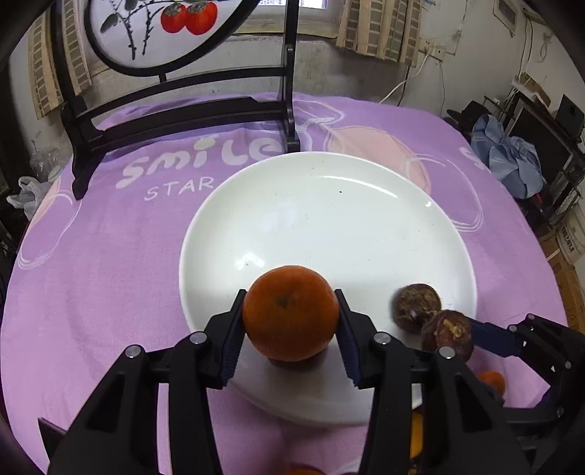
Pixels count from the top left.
Prompt: Distance of pixel (123,103) from the lens?
Response: 20.8 centimeters.

Prompt: Depth reading at pixel (331,173)?
Response: 24.5 centimeters.

Prompt: Based on this photo, what's the distance between pixel (216,84) and pixel (215,328)?
Response: 95.4 centimeters.

Prompt: Estimate depth: pixel (216,84).
Response: 71.3 centimeters.

Prompt: dist pixel (419,148) to pixel (329,110)?
Response: 17.3 centimeters.

